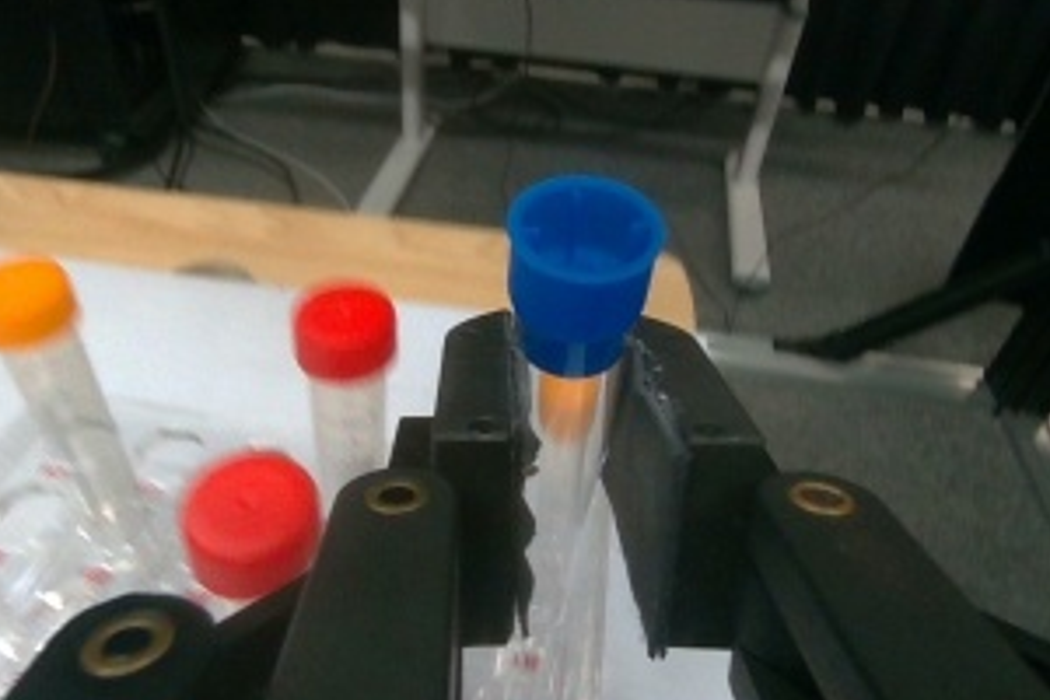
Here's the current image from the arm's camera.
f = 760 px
(1) Which of the blue cap located at (586, 225) and the test tube located at (344, 313) is at the front, depth-wise?
(A) the test tube (B) the blue cap
Solution: B
(2) Along its longest axis, how long is the blue cap located at (586, 225)?
(A) 1 cm (B) 2 cm
Solution: B
(3) What's the 3D distance the test tube located at (344, 313) to the blue cap located at (586, 225)?
(A) 6 cm (B) 12 cm (C) 17 cm (D) 9 cm
Solution: D
